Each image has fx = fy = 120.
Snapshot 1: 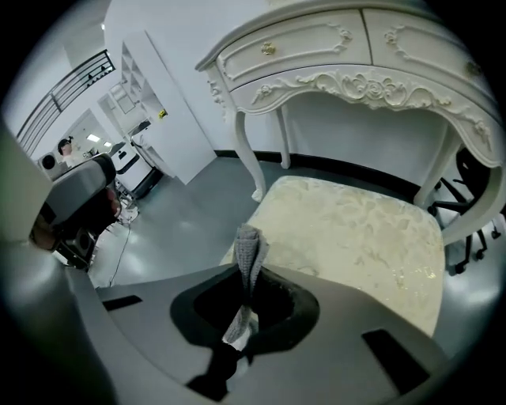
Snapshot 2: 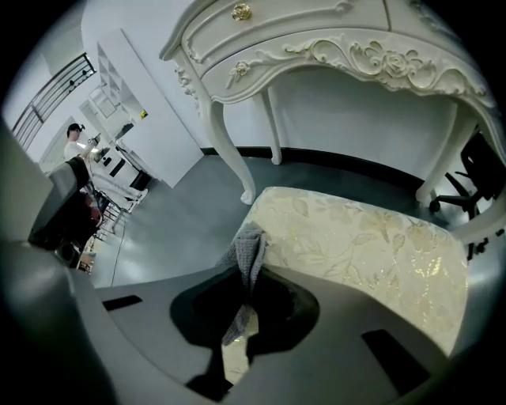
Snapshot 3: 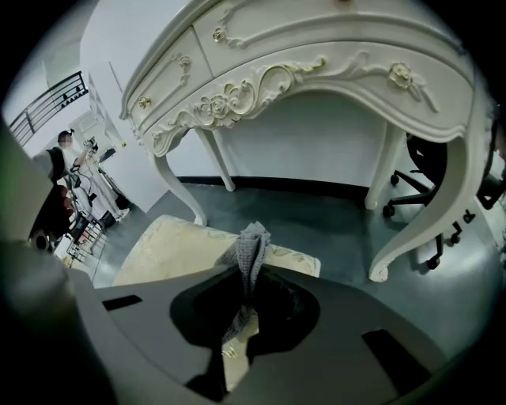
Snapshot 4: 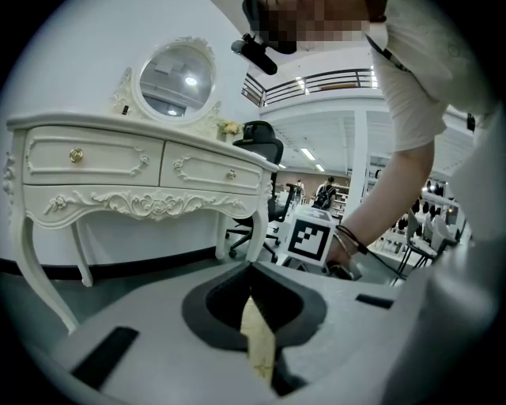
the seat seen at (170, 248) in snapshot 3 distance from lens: 15.8 cm
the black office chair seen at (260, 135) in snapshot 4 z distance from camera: 83.3 cm
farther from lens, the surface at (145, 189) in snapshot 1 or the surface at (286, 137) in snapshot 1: the surface at (145, 189) in snapshot 1
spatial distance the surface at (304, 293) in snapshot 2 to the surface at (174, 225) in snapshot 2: 110.9 cm
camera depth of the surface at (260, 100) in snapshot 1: 26.6 cm
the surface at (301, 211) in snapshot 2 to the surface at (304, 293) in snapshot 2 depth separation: 6.7 cm
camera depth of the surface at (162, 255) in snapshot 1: 87.2 cm
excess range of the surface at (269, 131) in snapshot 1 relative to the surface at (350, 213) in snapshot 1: 66.5 cm
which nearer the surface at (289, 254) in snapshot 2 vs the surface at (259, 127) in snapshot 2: the surface at (289, 254) in snapshot 2
